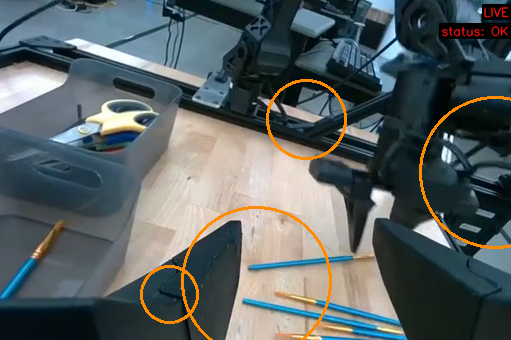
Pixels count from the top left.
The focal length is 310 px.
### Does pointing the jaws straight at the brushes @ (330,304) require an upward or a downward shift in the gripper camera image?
Down

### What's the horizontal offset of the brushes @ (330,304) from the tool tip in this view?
Right by 4.1 cm

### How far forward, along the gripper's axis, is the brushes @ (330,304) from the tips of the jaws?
14.4 cm

